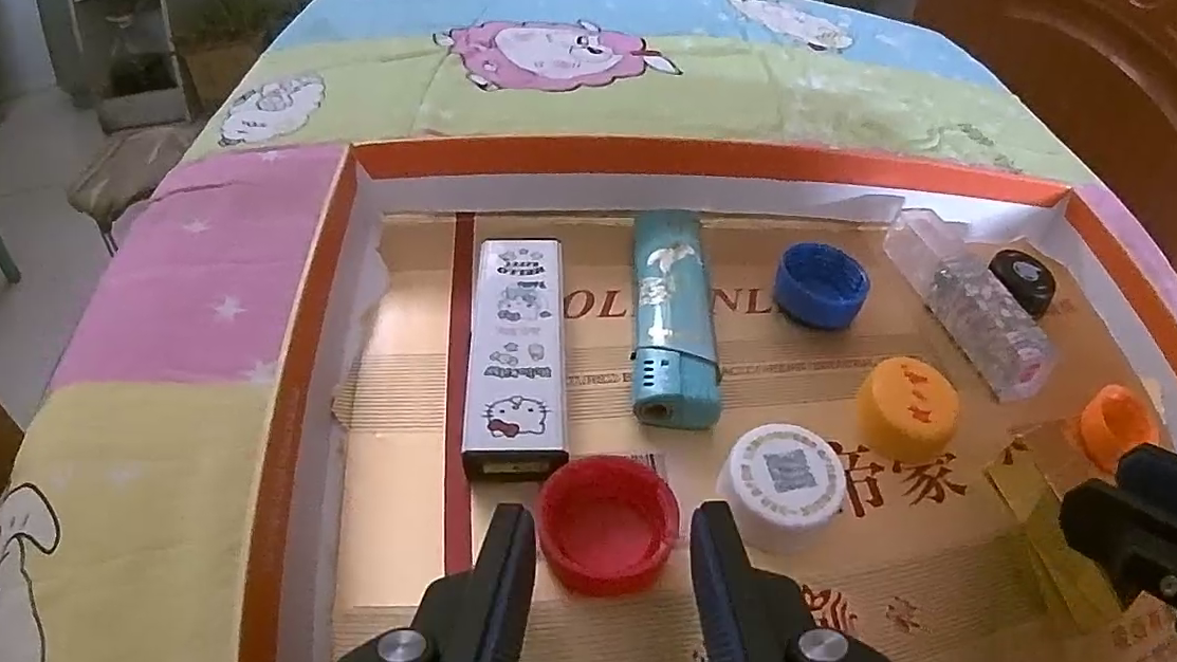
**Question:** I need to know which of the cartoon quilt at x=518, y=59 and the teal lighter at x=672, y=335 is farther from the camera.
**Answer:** The cartoon quilt

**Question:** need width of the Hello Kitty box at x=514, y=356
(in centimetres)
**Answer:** Roughly 2.4 cm

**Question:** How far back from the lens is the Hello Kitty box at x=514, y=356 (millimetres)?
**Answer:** Roughly 162 mm

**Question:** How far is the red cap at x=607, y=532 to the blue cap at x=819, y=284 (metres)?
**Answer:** Roughly 0.110 m

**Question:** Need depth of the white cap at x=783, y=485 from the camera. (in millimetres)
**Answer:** Roughly 142 mm

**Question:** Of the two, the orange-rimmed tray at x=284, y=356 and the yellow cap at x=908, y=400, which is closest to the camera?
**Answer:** The orange-rimmed tray

